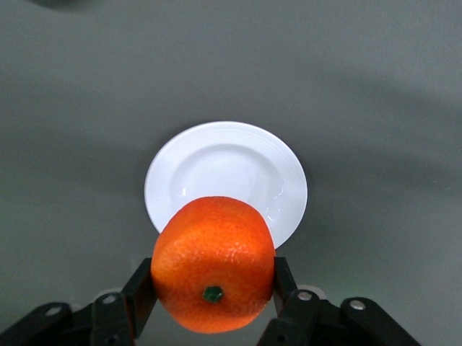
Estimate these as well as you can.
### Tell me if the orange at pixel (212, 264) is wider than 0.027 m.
Yep.

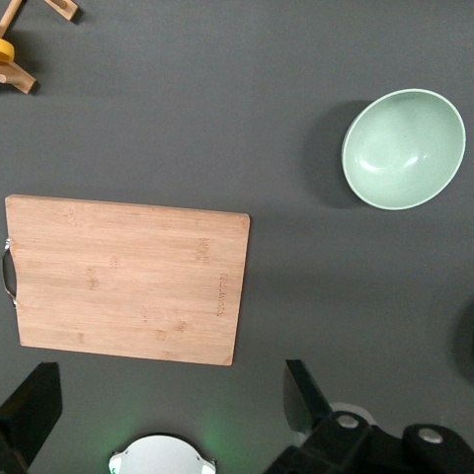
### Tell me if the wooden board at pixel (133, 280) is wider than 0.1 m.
Yep.

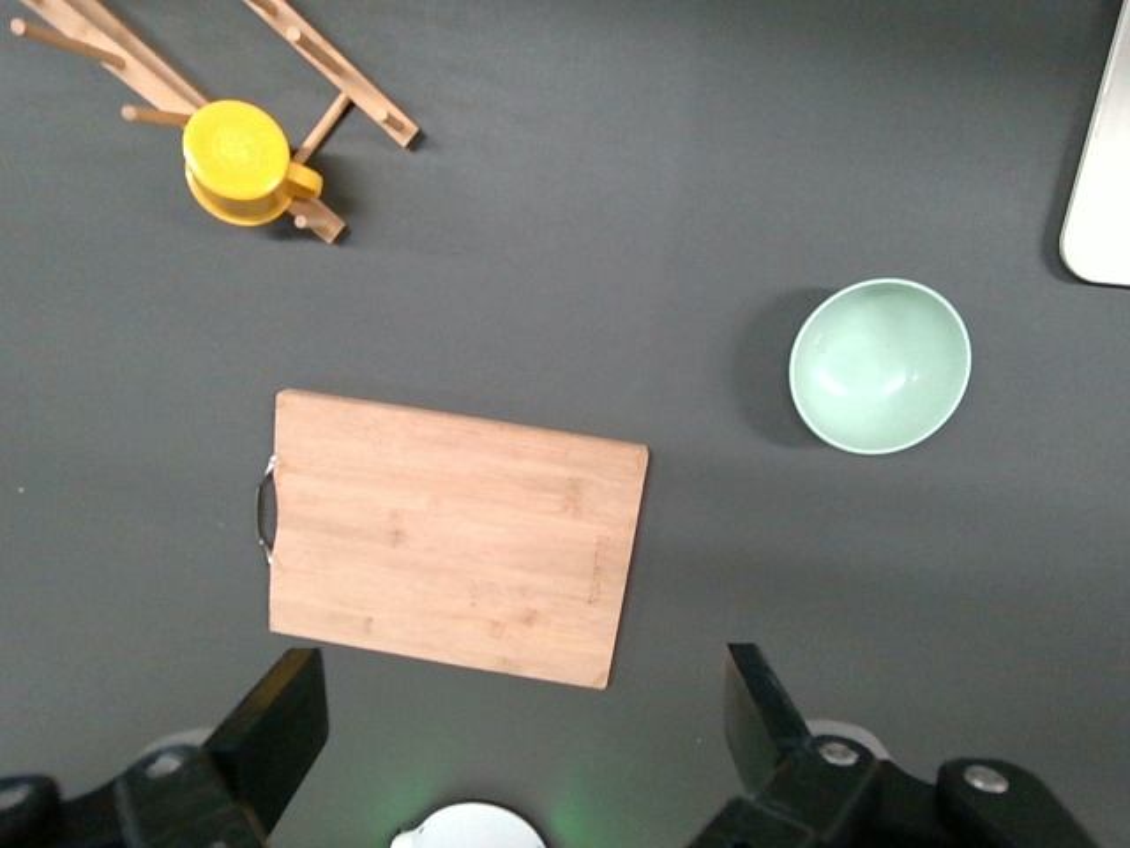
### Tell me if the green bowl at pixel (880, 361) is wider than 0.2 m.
Nope.

